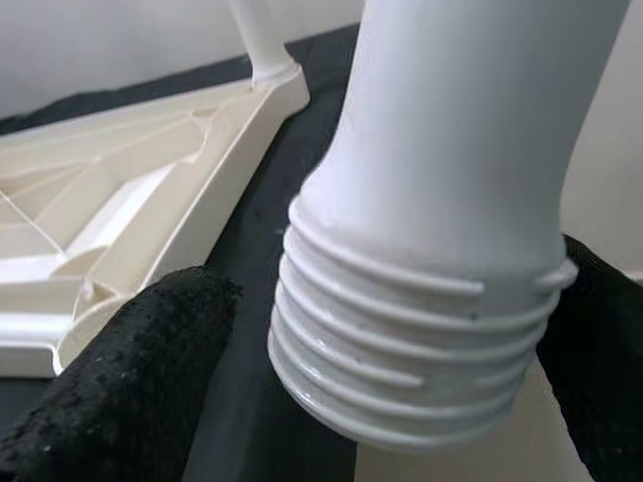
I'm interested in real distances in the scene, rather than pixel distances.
* **pixel [466, 364] / pixel [9, 77] distance:** 1.01 m.
* **pixel [416, 446] observed depth:** 0.07 m.
* **lens-to-pixel [312, 245] distance:** 0.07 m.
* **depth offset pixel [9, 77] relative to pixel [273, 117]:** 0.42 m.
* **viewer distance to pixel [545, 197]:** 0.07 m.
* **pixel [409, 76] distance to camera:** 0.06 m.
